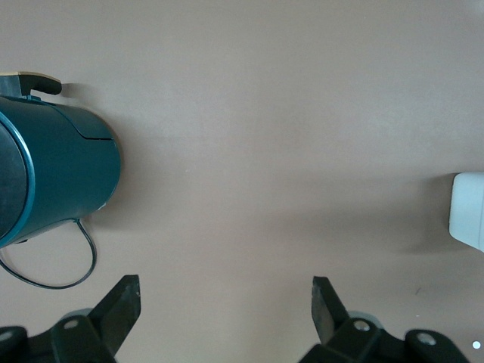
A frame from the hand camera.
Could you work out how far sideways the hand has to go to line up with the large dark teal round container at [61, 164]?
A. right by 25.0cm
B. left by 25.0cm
B. left by 25.0cm
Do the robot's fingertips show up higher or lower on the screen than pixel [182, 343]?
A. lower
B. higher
B. higher
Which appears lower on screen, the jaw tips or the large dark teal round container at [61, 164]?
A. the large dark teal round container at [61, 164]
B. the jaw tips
B. the jaw tips
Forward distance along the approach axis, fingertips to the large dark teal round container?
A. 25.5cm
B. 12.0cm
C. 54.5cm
A. 25.5cm
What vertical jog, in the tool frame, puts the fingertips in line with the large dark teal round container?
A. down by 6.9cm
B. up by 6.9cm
B. up by 6.9cm
